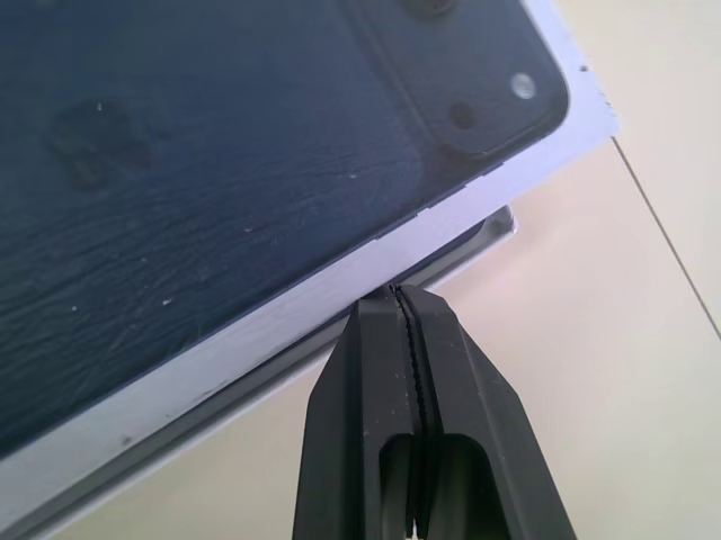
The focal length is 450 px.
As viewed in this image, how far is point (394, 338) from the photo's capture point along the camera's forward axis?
0.246 feet

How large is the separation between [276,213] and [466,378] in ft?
0.17

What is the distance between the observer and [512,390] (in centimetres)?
6.9

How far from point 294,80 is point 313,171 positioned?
0.02 m

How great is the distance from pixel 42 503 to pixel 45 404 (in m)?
0.02

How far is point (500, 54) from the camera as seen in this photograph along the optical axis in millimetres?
115

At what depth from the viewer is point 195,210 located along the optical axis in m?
0.09

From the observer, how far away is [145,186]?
0.09m

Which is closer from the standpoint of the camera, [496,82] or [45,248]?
[45,248]

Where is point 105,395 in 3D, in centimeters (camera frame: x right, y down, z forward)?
(-4.5, 2.3, 8.0)

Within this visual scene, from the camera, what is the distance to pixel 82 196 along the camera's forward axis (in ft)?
0.28

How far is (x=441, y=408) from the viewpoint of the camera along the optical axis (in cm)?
6.2

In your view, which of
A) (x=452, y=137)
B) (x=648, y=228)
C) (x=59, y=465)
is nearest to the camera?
(x=59, y=465)

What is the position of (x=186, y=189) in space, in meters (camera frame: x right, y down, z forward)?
(-0.034, -0.016, 0.090)

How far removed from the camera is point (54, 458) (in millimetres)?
77

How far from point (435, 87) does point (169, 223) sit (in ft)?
0.23

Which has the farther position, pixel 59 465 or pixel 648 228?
pixel 648 228

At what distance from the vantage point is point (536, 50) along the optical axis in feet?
0.39

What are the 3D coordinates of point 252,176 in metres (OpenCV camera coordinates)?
(-0.021, -0.020, 0.093)

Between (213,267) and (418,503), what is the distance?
0.06 meters

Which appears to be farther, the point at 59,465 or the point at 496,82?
the point at 496,82

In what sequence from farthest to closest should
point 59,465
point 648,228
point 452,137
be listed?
point 648,228 → point 452,137 → point 59,465

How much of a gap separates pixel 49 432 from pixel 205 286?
0.04m
